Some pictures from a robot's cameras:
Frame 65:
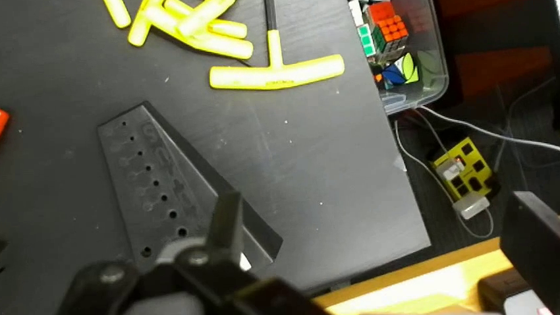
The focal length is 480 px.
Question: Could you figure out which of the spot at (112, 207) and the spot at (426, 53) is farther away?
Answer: The spot at (426, 53), it's more distant.

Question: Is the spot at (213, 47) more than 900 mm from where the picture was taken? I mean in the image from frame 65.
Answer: no

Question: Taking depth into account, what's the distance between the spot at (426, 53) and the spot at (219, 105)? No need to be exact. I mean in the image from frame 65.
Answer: It comes to 715 mm.

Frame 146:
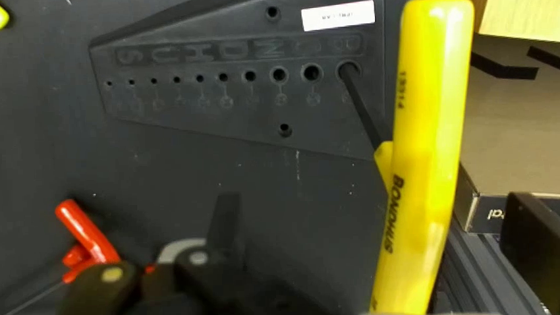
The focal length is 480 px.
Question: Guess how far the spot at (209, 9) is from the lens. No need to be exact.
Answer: 299 mm.

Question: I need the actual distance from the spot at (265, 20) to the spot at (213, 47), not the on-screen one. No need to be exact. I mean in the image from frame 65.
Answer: I get 62 mm.

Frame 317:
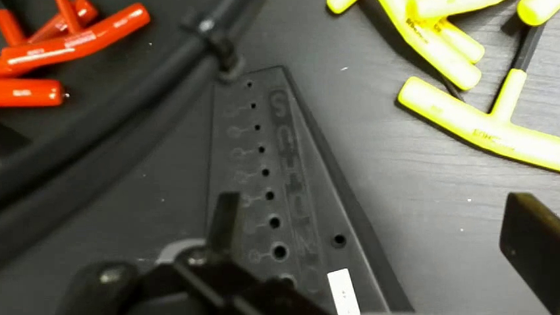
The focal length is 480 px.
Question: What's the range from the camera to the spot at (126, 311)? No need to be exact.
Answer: Maybe 100 mm.

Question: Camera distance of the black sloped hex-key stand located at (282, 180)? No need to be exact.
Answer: I'd say 322 mm.

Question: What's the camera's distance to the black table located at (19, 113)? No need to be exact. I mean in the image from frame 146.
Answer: 355 mm from the camera.

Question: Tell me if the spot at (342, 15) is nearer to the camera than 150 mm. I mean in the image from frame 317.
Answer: no

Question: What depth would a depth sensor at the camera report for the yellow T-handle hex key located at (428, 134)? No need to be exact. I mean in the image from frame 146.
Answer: Looks like 137 mm.

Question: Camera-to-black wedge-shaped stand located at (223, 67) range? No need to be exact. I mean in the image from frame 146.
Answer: About 313 mm from the camera.

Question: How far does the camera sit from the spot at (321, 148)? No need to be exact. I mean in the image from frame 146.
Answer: About 331 mm.

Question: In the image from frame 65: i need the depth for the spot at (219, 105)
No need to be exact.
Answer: The camera is 484 mm from the spot at (219, 105).

